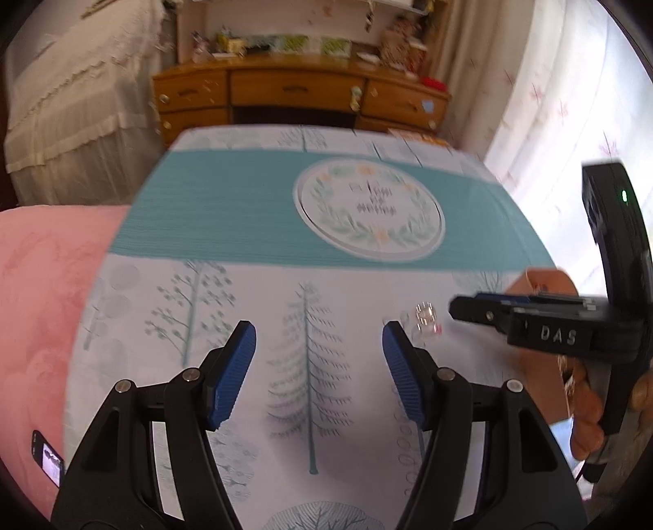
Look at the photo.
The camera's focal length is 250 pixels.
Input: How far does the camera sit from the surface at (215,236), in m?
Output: Looks like 0.250 m.
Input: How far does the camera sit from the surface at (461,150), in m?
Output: Looks like 0.792 m.
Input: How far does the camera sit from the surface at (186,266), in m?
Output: Looks like 0.222 m.
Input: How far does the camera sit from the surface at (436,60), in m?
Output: Looks like 0.779 m.
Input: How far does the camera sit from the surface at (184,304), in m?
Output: Looks like 0.197 m.
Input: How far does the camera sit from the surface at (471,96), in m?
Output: Looks like 0.667 m.
